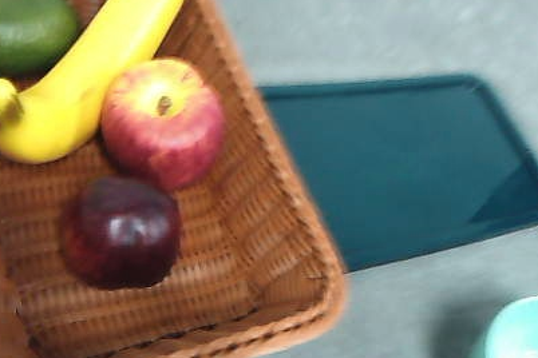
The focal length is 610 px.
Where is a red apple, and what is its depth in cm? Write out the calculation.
Position in the image: (162, 115)
Edges: (108, 92), (219, 148)
Size in the image = √((219 − 108)² + (148 − 92)²) = 124 px
True size ≈ 6.7 cm
Depth = focal length × true size ÷ size in the image = 610 × 6.7 ÷ 124 = 33.0 cm
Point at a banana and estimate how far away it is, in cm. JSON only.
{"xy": [38, 124], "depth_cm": 31.3}
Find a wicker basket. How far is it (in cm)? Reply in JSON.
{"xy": [35, 339], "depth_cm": 31.9}
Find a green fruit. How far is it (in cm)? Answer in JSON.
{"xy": [4, 26], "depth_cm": 34.6}
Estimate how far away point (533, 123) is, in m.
0.583
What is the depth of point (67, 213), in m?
0.312
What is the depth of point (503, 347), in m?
0.440
